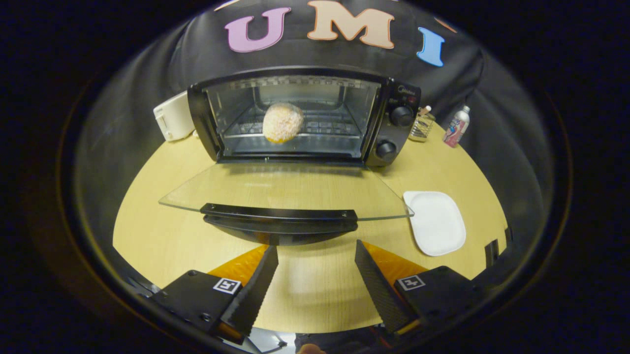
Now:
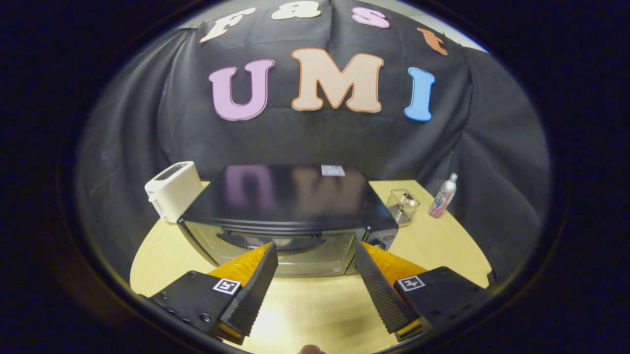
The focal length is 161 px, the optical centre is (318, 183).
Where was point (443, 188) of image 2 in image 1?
[456, 116]
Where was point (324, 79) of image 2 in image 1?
[338, 20]
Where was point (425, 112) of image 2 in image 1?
[437, 60]
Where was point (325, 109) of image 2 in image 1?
[339, 40]
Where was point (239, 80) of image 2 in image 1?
[256, 23]
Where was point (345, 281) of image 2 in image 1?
[362, 179]
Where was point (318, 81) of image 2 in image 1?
[332, 21]
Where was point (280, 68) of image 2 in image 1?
[296, 13]
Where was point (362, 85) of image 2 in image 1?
[375, 28]
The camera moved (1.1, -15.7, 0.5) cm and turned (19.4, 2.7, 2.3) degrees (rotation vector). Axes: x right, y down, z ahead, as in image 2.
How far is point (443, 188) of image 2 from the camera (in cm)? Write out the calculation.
Match in image 1: (456, 116)
Lens distortion: too large to triangulate
Depth by eye ≈ 43.3 cm
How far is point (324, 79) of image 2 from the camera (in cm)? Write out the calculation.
Match in image 1: (338, 20)
Lens distortion: too large to triangulate
Depth by eye ≈ 47.9 cm
